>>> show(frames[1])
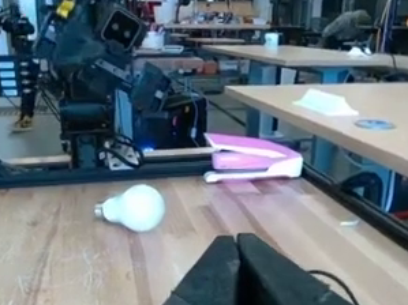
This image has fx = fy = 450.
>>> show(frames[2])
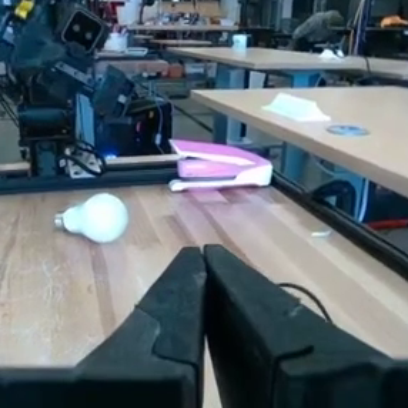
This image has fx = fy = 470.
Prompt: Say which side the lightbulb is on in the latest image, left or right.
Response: left

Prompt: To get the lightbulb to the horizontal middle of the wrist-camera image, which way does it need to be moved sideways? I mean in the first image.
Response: right

